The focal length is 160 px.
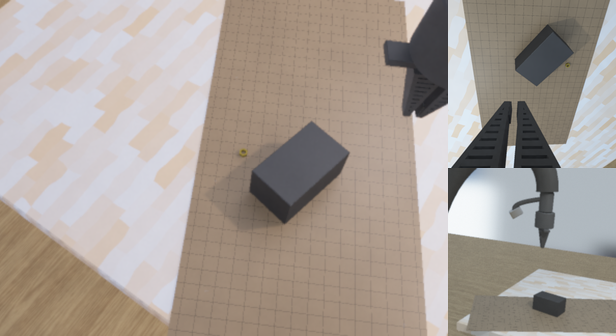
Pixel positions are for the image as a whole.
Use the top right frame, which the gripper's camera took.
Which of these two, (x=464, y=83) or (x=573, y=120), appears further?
(x=573, y=120)

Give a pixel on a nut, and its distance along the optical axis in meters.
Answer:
[567, 66], 0.377 meters

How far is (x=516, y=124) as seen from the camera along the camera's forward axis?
473mm

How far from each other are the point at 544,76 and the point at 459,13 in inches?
7.85

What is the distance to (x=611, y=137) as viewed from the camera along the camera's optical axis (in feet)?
1.83

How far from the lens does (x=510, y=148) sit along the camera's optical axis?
1.768 feet

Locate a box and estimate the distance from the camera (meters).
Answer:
(542, 56), 0.300 meters

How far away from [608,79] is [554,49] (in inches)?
7.85

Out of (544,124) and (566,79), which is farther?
(544,124)

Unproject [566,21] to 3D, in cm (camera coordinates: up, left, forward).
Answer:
(12.4, -6.9, 32.2)

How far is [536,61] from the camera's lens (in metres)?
0.30

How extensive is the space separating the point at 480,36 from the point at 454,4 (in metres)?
0.07

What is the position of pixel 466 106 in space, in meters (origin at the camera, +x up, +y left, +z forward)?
(-0.058, 0.173, 0.417)

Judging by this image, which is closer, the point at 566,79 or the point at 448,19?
the point at 448,19

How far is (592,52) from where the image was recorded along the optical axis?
0.37m

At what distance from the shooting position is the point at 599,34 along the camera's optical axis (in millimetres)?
346

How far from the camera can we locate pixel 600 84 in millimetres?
423

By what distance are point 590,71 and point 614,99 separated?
128mm

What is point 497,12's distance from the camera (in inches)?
11.74
